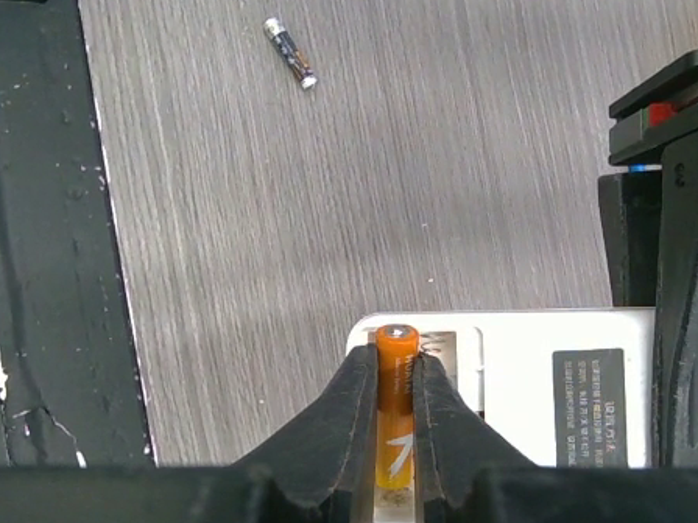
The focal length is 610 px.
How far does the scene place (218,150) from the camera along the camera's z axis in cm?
34.2

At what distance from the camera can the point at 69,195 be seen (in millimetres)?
315

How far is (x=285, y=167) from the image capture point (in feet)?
1.158

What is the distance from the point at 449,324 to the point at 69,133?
24.6 centimetres

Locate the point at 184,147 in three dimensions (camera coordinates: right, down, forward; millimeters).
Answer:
(-86, -61, 336)

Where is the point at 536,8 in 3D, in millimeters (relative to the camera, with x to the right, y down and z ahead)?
(132, -178, 424)

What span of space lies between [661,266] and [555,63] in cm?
31.9

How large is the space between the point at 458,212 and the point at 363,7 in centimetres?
13.9

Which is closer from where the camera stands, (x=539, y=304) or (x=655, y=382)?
(x=655, y=382)

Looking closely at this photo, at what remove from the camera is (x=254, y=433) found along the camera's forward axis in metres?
0.332

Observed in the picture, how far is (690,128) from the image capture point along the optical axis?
129 millimetres

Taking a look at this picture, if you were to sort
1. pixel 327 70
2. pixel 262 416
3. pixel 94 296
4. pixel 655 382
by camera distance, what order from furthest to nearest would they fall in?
pixel 327 70 > pixel 262 416 > pixel 94 296 > pixel 655 382

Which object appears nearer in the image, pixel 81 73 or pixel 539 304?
pixel 81 73

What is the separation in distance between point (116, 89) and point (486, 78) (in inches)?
8.93

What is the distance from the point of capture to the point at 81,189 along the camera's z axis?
31.7 centimetres

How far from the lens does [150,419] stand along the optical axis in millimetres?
316

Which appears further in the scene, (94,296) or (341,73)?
(341,73)

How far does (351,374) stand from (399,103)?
287 mm

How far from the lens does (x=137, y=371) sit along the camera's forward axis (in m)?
0.317

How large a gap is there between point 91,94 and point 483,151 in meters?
0.231

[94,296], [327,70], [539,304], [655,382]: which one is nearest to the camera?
[655,382]

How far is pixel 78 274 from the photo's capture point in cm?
31.2

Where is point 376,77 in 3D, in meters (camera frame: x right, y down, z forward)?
(0.017, -0.112, 0.377)
